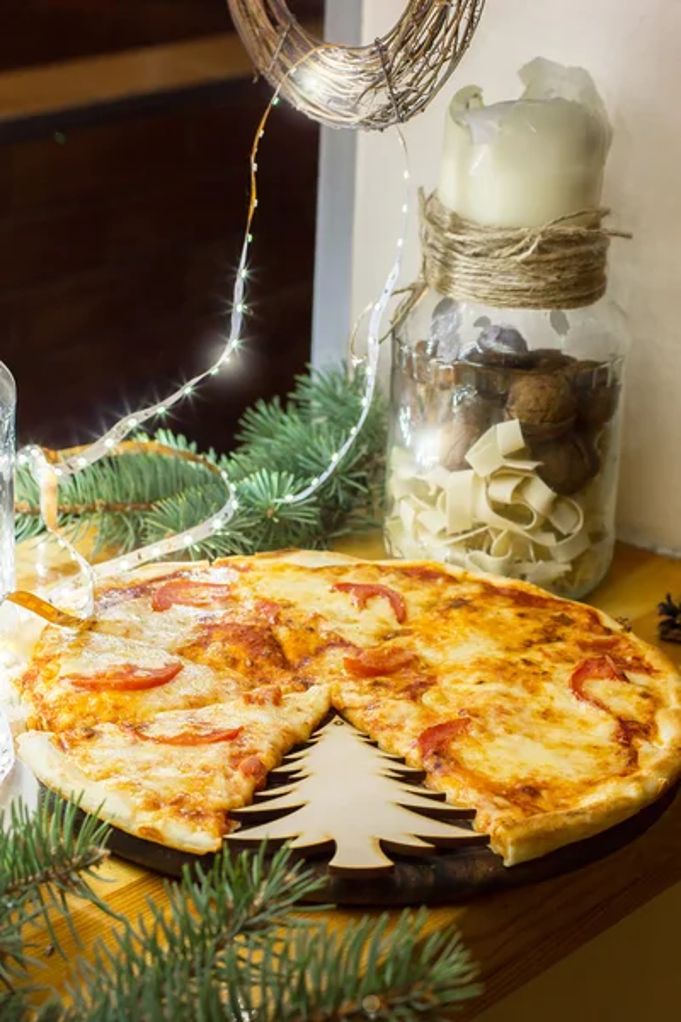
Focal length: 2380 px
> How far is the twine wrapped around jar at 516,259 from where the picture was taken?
1.28 metres.
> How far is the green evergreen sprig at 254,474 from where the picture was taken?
1.42 metres.
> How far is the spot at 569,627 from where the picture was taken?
1.24 metres.
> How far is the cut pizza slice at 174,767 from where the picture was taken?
1.10 metres.
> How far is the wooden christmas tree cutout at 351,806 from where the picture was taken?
1.08 metres.
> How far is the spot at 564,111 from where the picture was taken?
1.26 metres.
